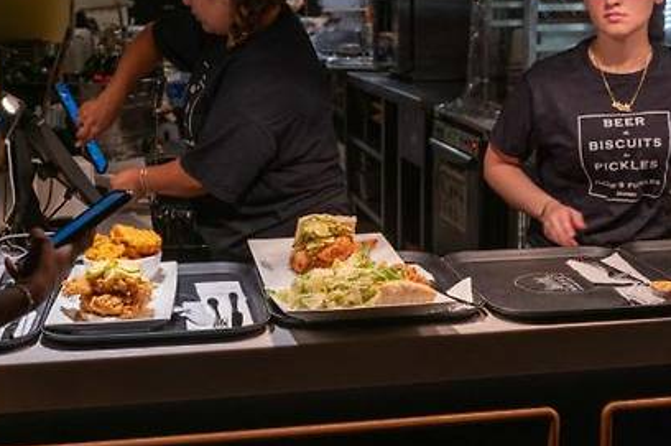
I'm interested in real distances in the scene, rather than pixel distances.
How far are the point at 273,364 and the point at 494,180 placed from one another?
4.01 ft

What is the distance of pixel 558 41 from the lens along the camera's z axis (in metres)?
4.98

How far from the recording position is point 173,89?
5525mm

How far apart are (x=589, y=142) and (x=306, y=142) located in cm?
73

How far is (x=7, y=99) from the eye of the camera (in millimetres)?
2461

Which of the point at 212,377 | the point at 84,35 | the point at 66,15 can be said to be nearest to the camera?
the point at 212,377

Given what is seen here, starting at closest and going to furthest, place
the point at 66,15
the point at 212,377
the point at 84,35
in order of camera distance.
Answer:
the point at 212,377
the point at 66,15
the point at 84,35

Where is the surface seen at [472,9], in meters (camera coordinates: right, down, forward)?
(0.68, -1.05, 5.59)

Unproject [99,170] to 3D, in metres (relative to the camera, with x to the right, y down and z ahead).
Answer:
(-0.54, -0.12, 2.58)

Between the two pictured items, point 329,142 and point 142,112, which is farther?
point 142,112

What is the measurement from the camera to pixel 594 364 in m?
2.12

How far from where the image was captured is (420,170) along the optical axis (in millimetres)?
5974

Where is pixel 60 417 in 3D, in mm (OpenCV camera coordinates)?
(-498, 351, 2045)

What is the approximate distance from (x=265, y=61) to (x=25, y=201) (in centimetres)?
70

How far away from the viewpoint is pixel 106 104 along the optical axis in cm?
343

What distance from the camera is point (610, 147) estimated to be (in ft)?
9.44

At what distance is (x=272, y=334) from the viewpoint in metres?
2.05

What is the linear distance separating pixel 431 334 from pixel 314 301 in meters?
0.22

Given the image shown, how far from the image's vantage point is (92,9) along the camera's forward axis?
5344 mm

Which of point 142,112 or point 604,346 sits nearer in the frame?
point 604,346

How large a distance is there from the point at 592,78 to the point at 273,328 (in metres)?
1.27

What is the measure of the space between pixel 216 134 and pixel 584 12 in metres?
2.59

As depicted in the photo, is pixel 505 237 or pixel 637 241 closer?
pixel 637 241
